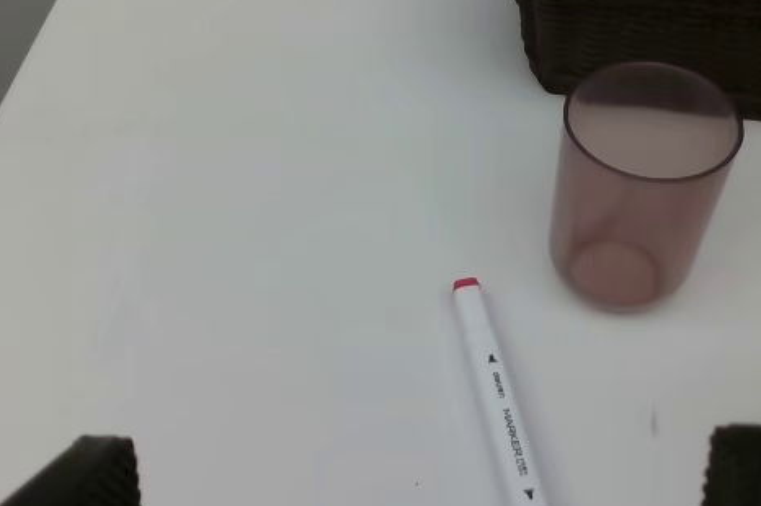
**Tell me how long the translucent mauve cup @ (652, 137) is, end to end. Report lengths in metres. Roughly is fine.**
Estimated 0.10 metres.

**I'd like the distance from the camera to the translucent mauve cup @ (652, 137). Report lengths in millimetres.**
I'd say 371 millimetres.

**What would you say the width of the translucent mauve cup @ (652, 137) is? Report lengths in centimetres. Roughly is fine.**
Looks like 6 centimetres.

